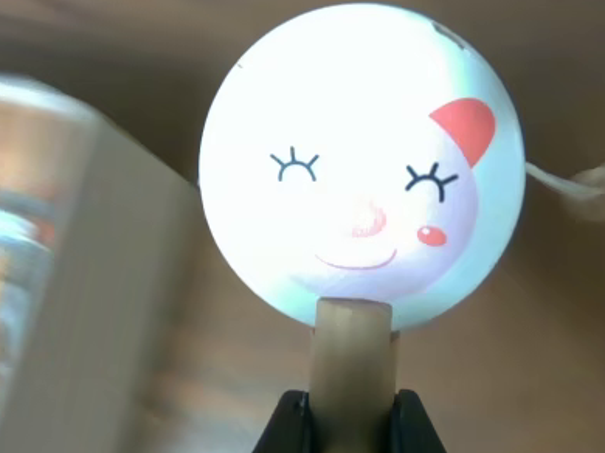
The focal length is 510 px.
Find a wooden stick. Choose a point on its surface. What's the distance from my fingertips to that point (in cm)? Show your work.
Where the fingertips would meet: pixel (346, 432), depth ~ 9.5 cm
Wooden stick: pixel (354, 349), depth ~ 8.0 cm
Forward = object depth - fingertip depth = 8.0 - 9.5 = -1.5 cm
Right of the fingertips ~ 0.1 cm
Down from the fingertips ~ -1.9 cm
Total distance = sqrt(forward**2 + right**2 + down**2) = sqrt((-1.5)**2 + 0.1**2 + (-1.9)**2) = 2.4 cm
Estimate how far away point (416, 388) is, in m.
0.241
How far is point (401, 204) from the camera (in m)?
0.079
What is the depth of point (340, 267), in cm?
8.2
